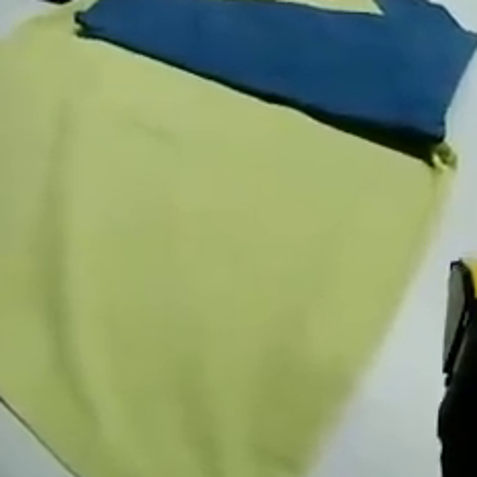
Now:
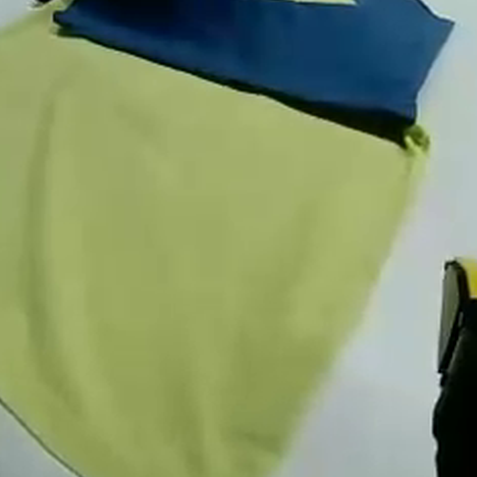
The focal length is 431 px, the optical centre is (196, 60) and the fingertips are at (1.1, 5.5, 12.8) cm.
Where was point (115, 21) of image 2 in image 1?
[137, 24]
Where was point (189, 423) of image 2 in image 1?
[206, 440]
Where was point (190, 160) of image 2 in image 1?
[213, 171]
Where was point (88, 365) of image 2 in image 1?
[104, 377]
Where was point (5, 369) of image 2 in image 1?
[17, 378]
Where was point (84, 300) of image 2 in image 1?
[101, 311]
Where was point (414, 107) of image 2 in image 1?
[443, 124]
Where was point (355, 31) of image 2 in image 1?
[382, 42]
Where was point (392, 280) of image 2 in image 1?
[417, 301]
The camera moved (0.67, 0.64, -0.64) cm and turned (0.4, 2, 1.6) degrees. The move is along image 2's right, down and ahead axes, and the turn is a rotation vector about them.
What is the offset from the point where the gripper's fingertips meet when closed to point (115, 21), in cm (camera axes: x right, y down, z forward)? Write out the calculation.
Same point in image 1: (137, 24)
Lens distortion: small
Corrected for the turn = (137, 24) rotated by (-0.4, -2, -1.6) degrees = (121, 29)
Shift in y = 29 - 21 = 8 px, too small to triangulate
Depth ~ 35.9 cm
Right of the camera ~ -6.9 cm
Down from the camera ~ -3.3 cm
From the fingertips = (right, down, depth) - fingertips = (-6.9, -3.3, 35.9) - (1.1, 5.5, 12.8) = (-8.0, -8.8, 23.1) cm
Between the fingers? no
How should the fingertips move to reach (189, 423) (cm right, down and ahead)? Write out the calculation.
Same point in image 1: (206, 440)
Lens distortion: too large to triangulate
Depth ~ 12.3 cm
Right of the camera ~ -0.3 cm
Down from the camera ~ 14.1 cm
From the fingertips = (right, down, depth) - fingertips = (-0.3, 14.1, 12.3) - (1.1, 5.5, 12.8) = (-1.4, 8.6, -0.5) cm
Between the fingers? no
